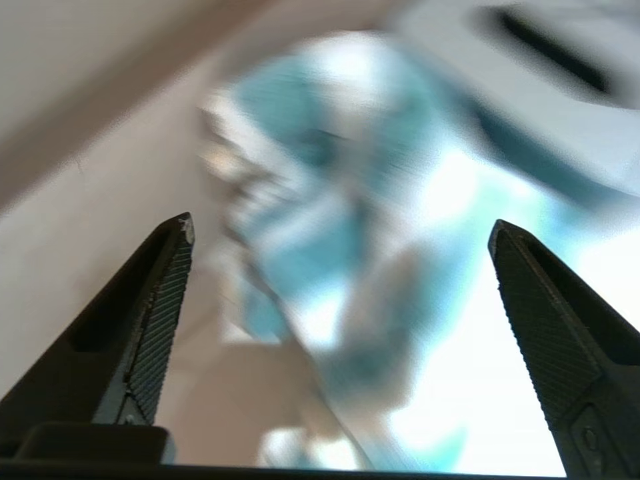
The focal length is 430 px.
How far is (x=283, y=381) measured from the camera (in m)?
0.267

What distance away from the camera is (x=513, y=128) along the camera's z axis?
0.235 metres

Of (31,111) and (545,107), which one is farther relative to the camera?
(545,107)

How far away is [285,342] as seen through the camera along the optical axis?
0.275 meters

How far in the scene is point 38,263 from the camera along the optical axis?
179 mm

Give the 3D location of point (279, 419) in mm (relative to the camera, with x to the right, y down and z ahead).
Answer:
(-25, 108, 258)

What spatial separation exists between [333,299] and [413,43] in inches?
5.99

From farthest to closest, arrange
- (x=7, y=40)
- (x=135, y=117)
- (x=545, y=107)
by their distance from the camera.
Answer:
(x=545, y=107) → (x=135, y=117) → (x=7, y=40)

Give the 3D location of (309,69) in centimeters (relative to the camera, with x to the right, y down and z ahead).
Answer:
(-0.5, -6.9, 17.5)

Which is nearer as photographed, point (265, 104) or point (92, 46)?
point (92, 46)

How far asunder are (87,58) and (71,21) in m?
0.015

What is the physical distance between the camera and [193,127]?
0.204 metres

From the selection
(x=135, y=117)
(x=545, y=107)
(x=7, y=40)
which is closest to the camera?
(x=7, y=40)

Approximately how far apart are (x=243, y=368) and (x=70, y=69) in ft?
0.625

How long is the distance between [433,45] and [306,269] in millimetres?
147

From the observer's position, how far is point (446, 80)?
24.1cm

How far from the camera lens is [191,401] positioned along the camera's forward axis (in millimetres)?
261

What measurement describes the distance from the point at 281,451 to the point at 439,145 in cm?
19.1

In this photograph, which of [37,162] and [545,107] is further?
[545,107]

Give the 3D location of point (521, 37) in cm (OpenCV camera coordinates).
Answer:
(11.7, -11.8, 25.7)

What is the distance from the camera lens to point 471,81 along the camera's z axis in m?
0.242

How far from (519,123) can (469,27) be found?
0.069 m

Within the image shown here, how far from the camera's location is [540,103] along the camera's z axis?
0.785 ft
